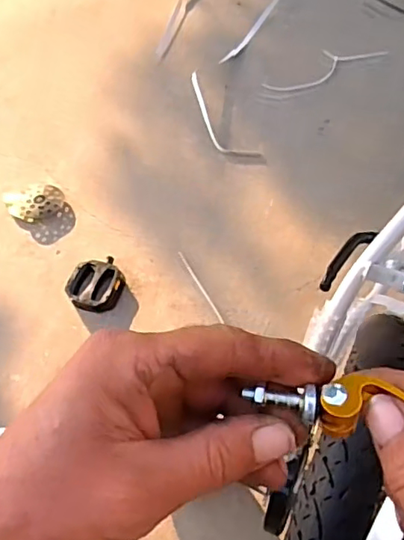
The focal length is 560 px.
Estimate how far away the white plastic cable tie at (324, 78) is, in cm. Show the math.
Opposite edges: (261, 85), (387, 52)
True size ≈ 25.4 cm
Size in the image = √((387 − 261)² + (85 − 52)²) = 130 px
Depth = focal length × true size ÷ size in the image = 560 × 25.4 ÷ 130 = 109.4 cm
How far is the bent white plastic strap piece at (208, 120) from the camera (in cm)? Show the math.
Opposite edges: (192, 72), (261, 158)
True size ≈ 19.7 cm
Size in the image = √((261 − 192)² + (158 − 72)²) = 110 px
Depth = focal length × true size ÷ size in the image = 560 × 19.7 ÷ 110 = 100.3 cm
